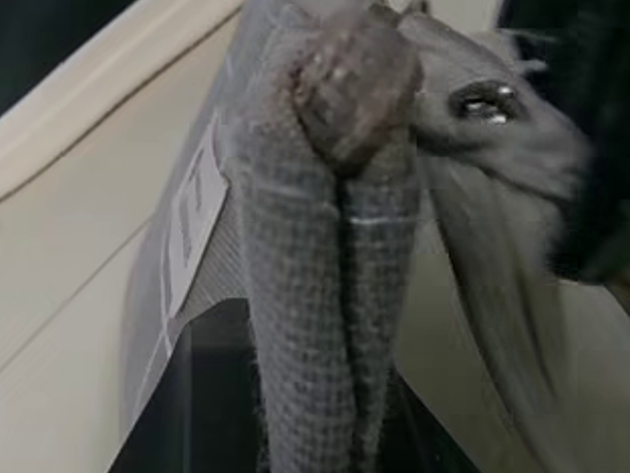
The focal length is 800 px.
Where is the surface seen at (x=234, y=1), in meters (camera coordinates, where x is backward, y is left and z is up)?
(-0.441, 0.045, 0.131)

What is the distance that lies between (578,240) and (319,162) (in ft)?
0.107

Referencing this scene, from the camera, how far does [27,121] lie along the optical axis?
41.5 cm

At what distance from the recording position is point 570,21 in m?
0.076

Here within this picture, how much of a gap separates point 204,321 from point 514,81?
3.6 cm

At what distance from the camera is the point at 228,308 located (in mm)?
81

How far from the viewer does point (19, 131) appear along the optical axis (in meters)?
0.415

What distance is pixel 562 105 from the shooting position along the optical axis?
74 mm

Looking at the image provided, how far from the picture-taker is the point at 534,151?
2.97 inches

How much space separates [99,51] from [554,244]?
379 millimetres

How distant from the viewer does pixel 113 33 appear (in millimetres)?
420

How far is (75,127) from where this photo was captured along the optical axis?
422 millimetres

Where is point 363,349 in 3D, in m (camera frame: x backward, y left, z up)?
(-0.058, -0.003, -0.008)

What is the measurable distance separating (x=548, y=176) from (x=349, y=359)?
0.030 meters

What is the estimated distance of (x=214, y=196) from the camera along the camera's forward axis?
12.4cm

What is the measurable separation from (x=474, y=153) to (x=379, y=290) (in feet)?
0.077

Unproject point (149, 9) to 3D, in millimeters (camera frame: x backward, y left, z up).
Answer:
(-423, 90, 123)
